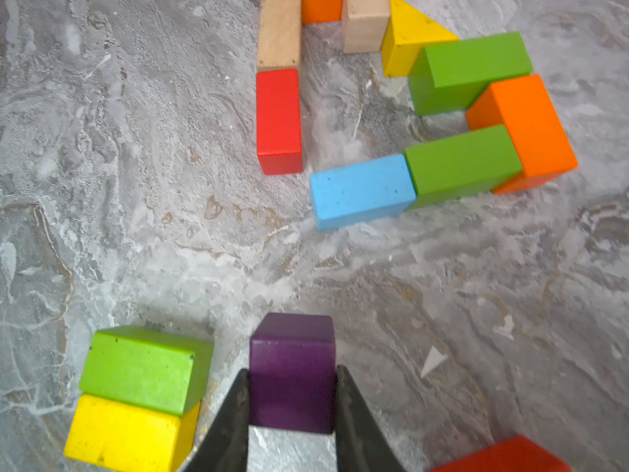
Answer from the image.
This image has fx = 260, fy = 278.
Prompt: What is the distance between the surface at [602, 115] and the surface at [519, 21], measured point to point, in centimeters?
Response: Estimated: 8.9 centimeters.

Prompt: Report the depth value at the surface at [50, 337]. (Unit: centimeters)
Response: It's roughly 16.3 centimeters from the lens.

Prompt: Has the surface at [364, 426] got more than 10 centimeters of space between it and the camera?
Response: No

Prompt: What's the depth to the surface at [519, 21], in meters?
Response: 0.215 meters from the camera.

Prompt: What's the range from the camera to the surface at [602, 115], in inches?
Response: It's roughly 7.8 inches from the lens.

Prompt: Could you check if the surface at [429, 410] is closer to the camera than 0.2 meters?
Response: Yes

